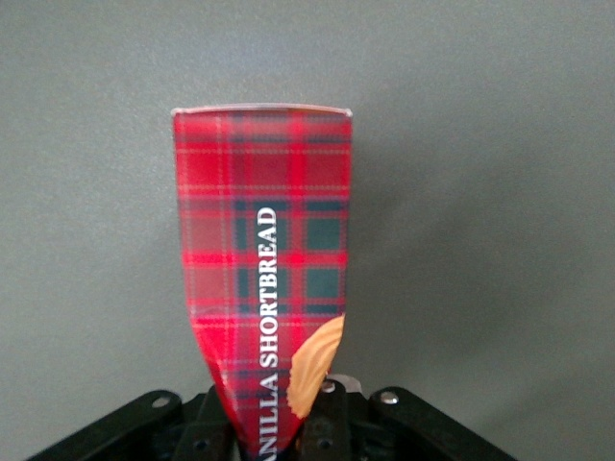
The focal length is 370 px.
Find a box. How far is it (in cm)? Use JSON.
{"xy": [264, 241], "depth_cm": 8.4}
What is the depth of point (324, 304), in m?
0.088
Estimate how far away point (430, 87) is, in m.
0.180
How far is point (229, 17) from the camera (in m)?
0.171
